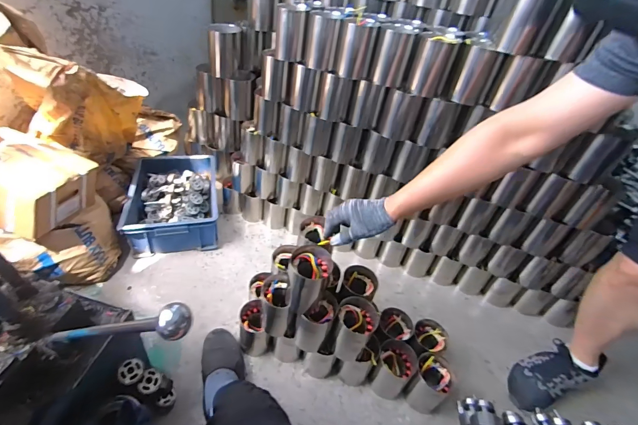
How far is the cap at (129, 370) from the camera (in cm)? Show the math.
Endpoints: (130, 358), (130, 385)
Real size ≈ 5.6 cm
Size in pixels = 385 - 358 = 27 px
Focal length ≈ 330 px
Distance from the camera = focal length · real size / size in pixels = 330 · 5.6 / 27 = 68.4 cm
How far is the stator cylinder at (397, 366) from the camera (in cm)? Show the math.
Endpoints: (403, 342), (387, 399)
Real size ≈ 15.7 cm
Size in pixels = √((403 - 387)² + (399 - 342)²) = 59 px
Distance from the camera = focal length · real size / size in pixels = 330 · 15.7 / 59 = 87.8 cm
